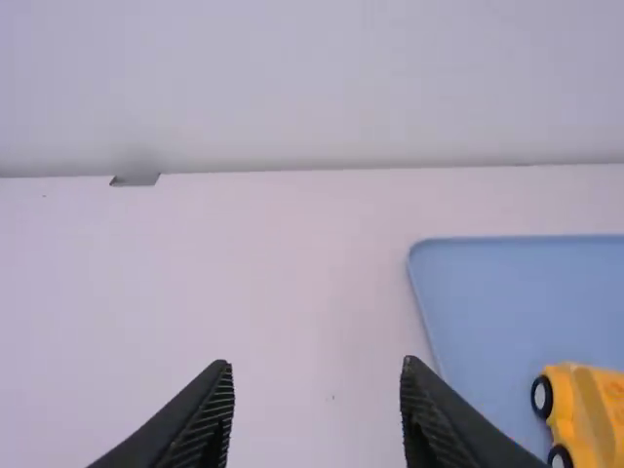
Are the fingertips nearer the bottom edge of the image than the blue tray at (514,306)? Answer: Yes.
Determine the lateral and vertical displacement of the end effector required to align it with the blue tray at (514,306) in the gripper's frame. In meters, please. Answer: The gripper should go 0.188 m right and 0.142 m down.
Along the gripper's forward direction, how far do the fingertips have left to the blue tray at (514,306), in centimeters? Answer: Estimated 22.6 cm.
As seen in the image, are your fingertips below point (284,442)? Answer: No.
